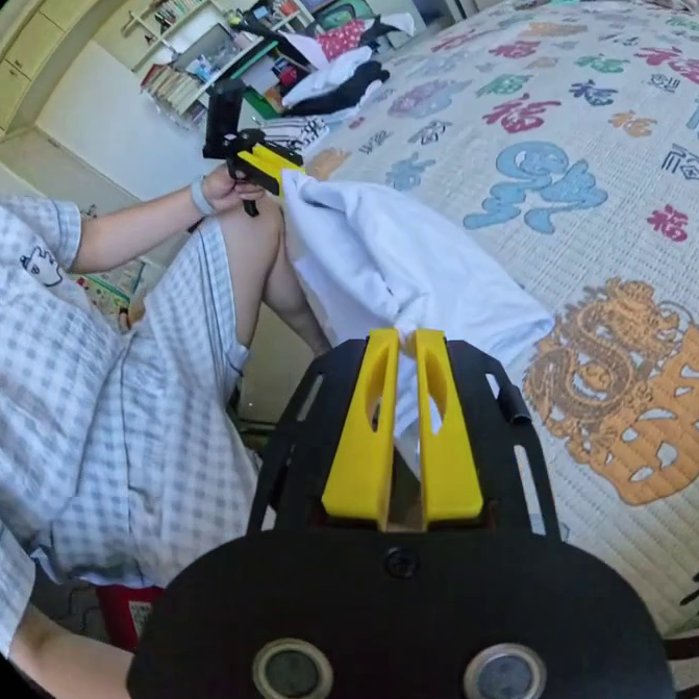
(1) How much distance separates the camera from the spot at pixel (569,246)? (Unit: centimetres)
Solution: approximately 19.7 cm
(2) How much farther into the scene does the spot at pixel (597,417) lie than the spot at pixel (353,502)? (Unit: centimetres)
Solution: approximately 9.0 cm
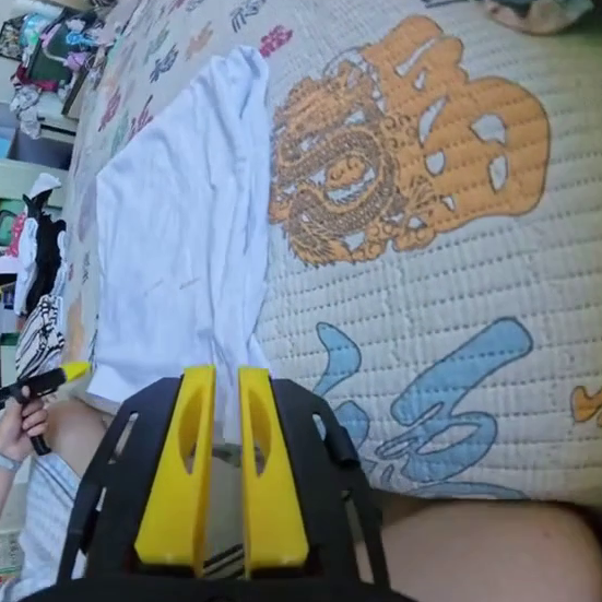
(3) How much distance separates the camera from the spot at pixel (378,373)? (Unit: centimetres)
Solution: approximately 13.9 cm
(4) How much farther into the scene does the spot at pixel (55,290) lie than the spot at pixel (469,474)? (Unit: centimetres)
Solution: approximately 51.3 cm
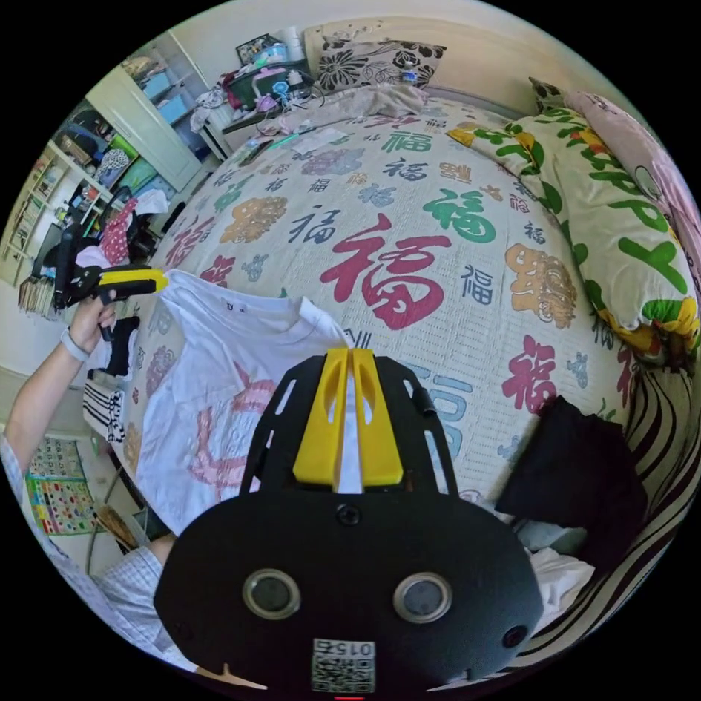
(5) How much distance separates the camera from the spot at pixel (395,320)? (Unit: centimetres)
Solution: approximately 29.0 cm
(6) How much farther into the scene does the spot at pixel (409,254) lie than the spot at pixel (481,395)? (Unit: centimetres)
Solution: approximately 6.4 cm
